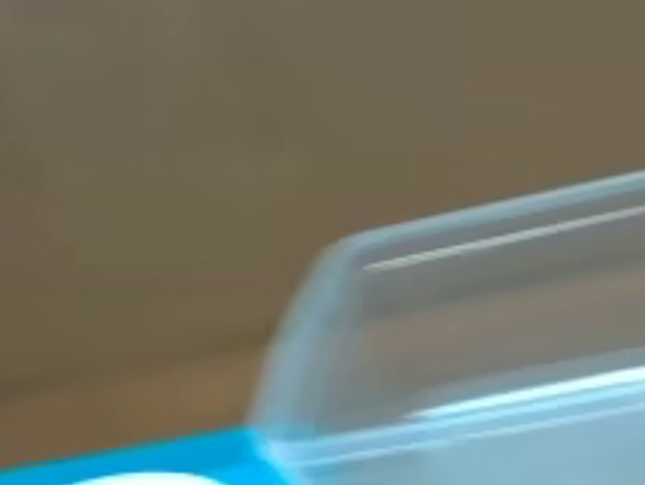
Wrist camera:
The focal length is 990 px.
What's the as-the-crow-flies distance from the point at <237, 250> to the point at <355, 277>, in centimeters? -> 20.9cm
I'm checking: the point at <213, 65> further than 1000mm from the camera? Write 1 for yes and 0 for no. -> 0
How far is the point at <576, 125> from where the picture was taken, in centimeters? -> 58.4cm
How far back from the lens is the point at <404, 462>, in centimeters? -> 30.5cm
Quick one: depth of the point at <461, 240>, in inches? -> 18.3in
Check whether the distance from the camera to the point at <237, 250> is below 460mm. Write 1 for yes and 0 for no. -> 0
